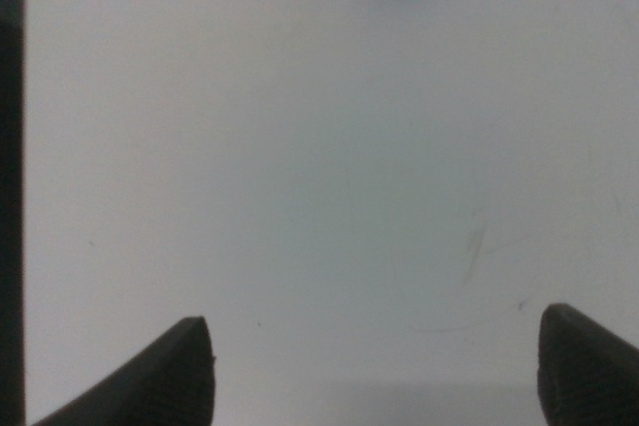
**Question:** Should the TCP slide left or right to align with the dark stand pole at <6, 339>?
**Answer:** left

**Question:** I need the approach-axis distance from the fingertips to the dark stand pole at <6, 339>.
**Answer:** 16.7 cm

